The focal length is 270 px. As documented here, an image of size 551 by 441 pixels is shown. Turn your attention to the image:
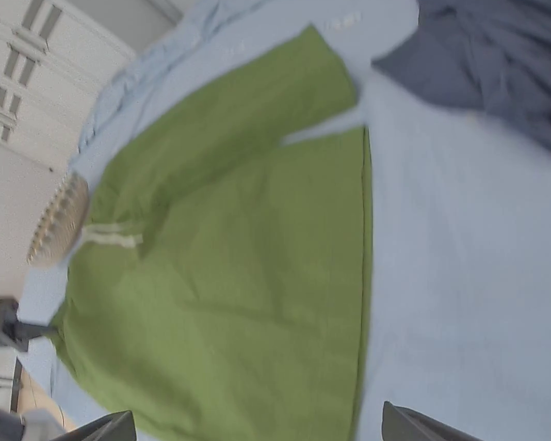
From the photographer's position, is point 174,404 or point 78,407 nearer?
point 174,404

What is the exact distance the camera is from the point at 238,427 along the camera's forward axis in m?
0.144

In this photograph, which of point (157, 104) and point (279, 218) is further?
point (157, 104)

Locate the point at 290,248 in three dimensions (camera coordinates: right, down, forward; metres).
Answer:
(0.011, 0.020, 0.196)

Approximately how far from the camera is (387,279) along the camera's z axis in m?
0.155

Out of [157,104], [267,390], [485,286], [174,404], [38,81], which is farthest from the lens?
[38,81]

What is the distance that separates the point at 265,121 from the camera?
0.251 m

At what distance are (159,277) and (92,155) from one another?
891 millimetres

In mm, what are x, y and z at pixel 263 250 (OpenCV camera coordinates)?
(-9, 23, 203)

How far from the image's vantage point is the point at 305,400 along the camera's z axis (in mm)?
135

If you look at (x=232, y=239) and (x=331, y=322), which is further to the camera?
(x=232, y=239)

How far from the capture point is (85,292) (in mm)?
325

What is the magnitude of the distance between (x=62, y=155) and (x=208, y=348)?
2.466m

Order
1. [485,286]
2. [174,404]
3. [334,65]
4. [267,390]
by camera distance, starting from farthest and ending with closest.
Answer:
[334,65]
[174,404]
[267,390]
[485,286]

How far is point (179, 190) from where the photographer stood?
1.005ft

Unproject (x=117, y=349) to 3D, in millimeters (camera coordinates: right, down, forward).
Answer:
(-176, 137, 241)

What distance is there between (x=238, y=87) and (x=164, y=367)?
365 mm

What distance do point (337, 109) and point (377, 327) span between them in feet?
0.614

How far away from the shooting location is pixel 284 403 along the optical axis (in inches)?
5.48

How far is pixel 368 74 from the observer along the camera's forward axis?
0.833 ft

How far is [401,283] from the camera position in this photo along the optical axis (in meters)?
0.149

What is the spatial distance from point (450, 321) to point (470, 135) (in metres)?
0.130

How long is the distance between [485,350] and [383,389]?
0.194 ft
